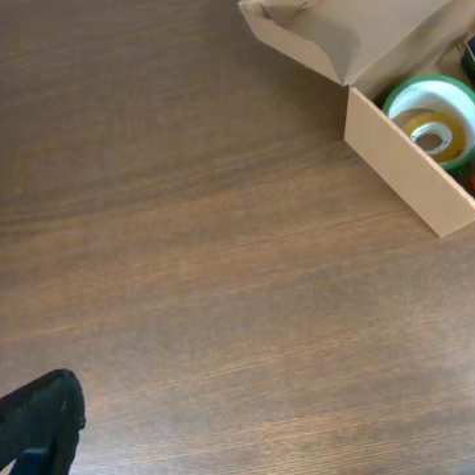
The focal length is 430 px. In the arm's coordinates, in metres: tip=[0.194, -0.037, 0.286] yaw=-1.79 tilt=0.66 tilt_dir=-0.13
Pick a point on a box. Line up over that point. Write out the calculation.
Box: pixel (371, 41)
Spot straight below the gripper: (316, 341)
Error right in the picture ≈ 0.044 m
Error up in the picture ≈ 0.229 m
Picture right, in the arm's axes = (cos(yaw), sin(yaw)) = (cos(-1.79), sin(-1.79)) = (-0.217, -0.976)
Picture up, in the arm's axes = (-sin(yaw), cos(yaw)) = (0.976, -0.217)
Move = error right * picture right + error up * picture up = 0.044 * (-0.217, -0.976) + 0.229 * (0.976, -0.217) = (0.214, -0.093) m
Goal = tip + move = (0.194, -0.037) + (0.214, -0.093) = (0.408, -0.130) m
Length of the move = sqrt(0.214^2 + (-0.093)^2) = 0.233 m
Lined up before the move (within 0.02 m)? 0.233 >= 0.02, so no
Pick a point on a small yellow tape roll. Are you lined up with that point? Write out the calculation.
Small yellow tape roll: pixel (436, 124)
Spot straight below the gripper: (316, 341)
Error right in the picture ≈ 0.112 m
Error up in the picture ≈ 0.200 m
Picture right, in the arm's axes = (cos(yaw), sin(yaw)) = (cos(-1.79), sin(-1.79)) = (-0.217, -0.976)
Picture up, in the arm's axes = (-sin(yaw), cos(yaw)) = (0.976, -0.217)
Move = error right * picture right + error up * picture up = 0.112 * (-0.217, -0.976) + 0.200 * (0.976, -0.217) = (0.171, -0.153) m
Goal = tip + move = (0.194, -0.037) + (0.171, -0.153) = (0.365, -0.190) m
Length of the move = sqrt(0.171^2 + (-0.153)^2) = 0.229 m
Lined up (within 0.02 m)? 0.229 >= 0.02, so no
